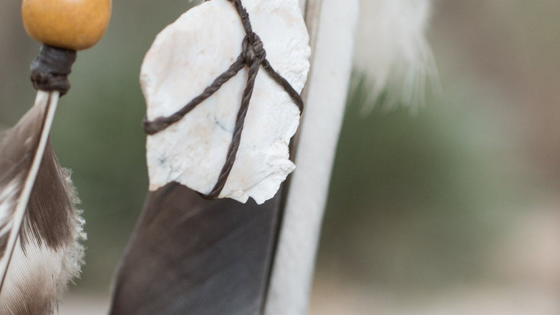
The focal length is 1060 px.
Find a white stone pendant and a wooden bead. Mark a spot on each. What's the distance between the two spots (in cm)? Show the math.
White stone pendant: pixel (218, 111), depth ≈ 14.7 cm
Wooden bead: pixel (66, 9), depth ≈ 14.0 cm
Difference across the image ≈ 2.4 cm
Depth difference = 14.7 - 14.0 = 0.7 cm
Straight-line distance = sqrt(difference across the image^2 + depth difference^2) = sqrt(2.4^2 + 0.7^2) = 2.5 cm
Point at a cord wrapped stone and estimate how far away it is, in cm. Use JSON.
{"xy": [243, 61], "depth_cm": 14.6}
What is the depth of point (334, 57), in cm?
17.2
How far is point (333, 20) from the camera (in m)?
0.17
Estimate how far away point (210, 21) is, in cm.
14.5
